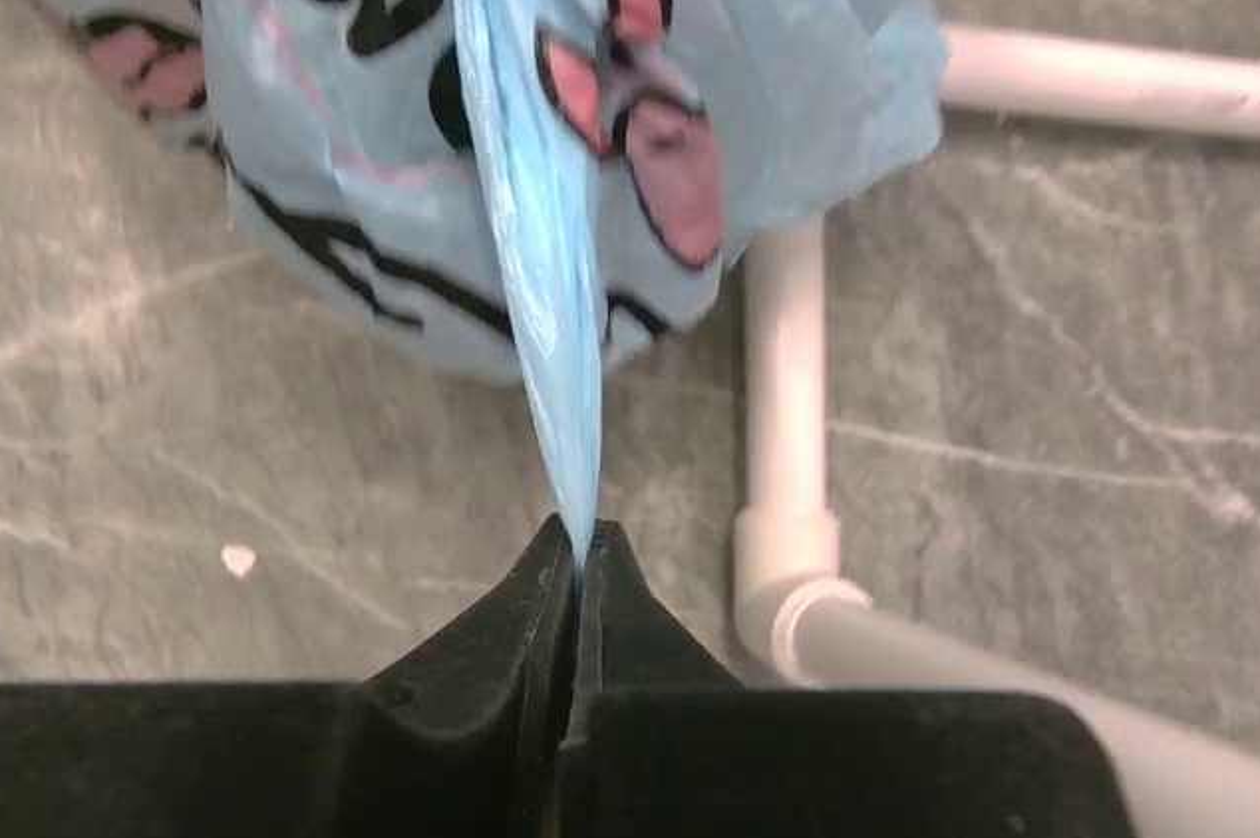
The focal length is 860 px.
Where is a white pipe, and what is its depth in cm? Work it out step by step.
Location: (1026, 72)
Opposite edges: (1189, 132), (1198, 55)
Size in pixels = sqrt((1198 - 1189)^2 + (132 - 55)^2) = 78 px
Physical size ≈ 2.6 cm
Distance from the camera = focal length * physical size / size in pixels = 860 * 2.6 / 78 = 28.7 cm
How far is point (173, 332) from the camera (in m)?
0.261
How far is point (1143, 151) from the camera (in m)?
0.327
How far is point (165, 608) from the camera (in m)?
0.260
